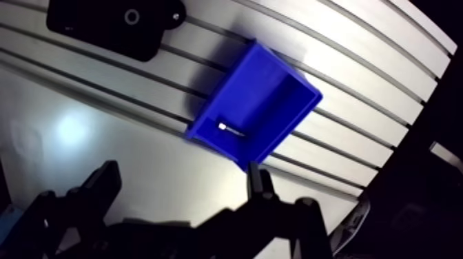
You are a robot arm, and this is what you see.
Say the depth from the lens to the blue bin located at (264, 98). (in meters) I'd estimate 0.380 m.
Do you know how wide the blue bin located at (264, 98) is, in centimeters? 10.5 cm or so.
